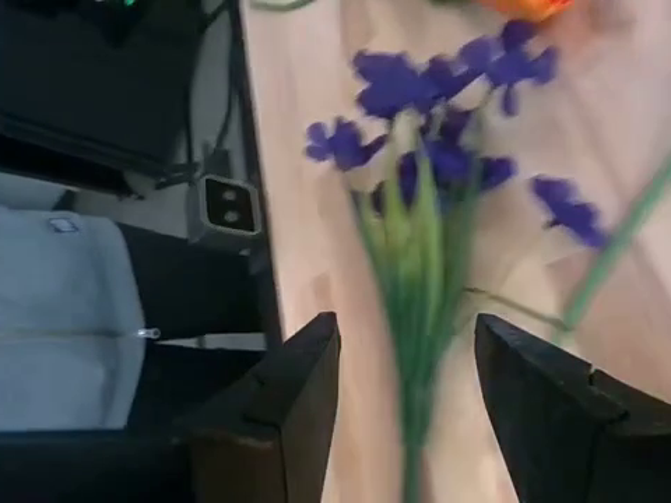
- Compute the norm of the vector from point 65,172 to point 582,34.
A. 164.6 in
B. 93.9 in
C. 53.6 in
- B.
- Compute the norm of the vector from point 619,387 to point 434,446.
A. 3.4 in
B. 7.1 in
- B.
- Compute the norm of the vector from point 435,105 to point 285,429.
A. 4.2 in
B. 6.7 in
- B.
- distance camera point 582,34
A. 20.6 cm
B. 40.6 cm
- A.
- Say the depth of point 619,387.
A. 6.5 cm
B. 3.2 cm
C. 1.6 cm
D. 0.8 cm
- A.
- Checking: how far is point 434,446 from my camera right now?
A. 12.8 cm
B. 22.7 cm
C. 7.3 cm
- B.
